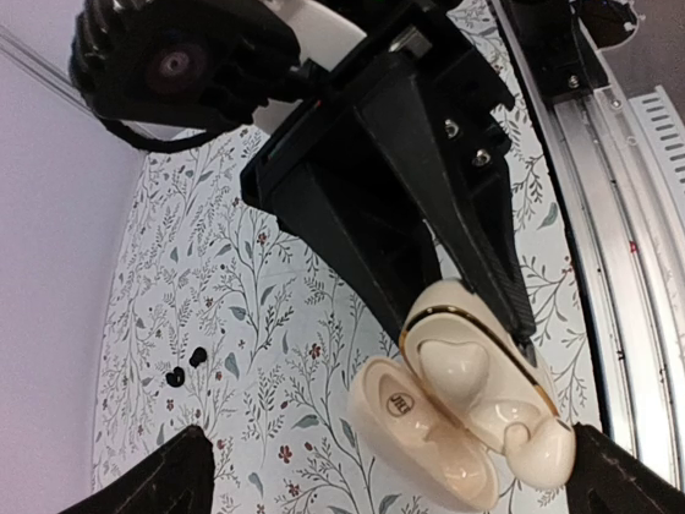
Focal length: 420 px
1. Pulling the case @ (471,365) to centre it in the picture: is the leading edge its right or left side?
left
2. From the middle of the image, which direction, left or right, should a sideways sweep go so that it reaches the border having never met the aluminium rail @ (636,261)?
left
